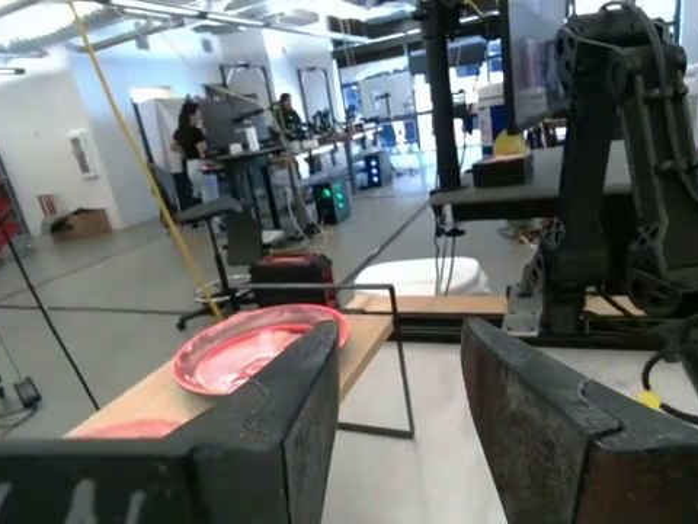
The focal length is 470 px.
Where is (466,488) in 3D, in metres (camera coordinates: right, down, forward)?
(0.109, 0.210, 0.431)

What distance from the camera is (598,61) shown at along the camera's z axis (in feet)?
1.431

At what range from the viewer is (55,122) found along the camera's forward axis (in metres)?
5.248

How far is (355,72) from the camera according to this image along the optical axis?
5092mm

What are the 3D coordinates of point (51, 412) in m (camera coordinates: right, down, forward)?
(-1.406, 0.712, 2.232)

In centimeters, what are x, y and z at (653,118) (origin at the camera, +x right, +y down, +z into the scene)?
(26.0, -12.2, 39.3)

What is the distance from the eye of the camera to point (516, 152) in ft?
3.288

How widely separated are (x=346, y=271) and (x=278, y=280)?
25.16 inches

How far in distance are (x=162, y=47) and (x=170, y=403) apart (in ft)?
18.360

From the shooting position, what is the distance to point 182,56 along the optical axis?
16.839 feet

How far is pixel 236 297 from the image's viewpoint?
2781mm

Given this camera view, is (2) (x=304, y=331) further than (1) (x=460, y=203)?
No

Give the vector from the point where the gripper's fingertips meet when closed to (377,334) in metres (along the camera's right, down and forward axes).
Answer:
(0.014, 0.048, 0.338)

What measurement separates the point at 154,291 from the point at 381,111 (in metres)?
2.872

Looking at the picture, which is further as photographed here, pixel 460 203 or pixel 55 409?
pixel 55 409

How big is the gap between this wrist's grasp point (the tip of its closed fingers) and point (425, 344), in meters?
0.606

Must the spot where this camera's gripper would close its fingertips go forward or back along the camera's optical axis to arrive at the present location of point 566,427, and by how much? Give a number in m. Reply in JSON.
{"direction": "back", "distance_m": 0.048}

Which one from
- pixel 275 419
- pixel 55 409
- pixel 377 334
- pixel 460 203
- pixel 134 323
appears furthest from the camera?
pixel 134 323

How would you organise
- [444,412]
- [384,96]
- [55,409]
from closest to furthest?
[444,412] < [55,409] < [384,96]

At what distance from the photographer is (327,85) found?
5033 millimetres

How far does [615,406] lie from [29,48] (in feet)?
20.893

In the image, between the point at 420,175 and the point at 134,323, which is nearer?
the point at 134,323

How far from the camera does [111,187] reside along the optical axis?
538.7cm

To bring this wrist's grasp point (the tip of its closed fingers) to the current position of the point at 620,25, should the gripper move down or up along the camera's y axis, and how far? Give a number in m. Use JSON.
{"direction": "up", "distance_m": 0.247}

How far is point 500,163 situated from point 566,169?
0.428m

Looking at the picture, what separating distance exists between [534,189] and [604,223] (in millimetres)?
139

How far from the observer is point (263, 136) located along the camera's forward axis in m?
4.041
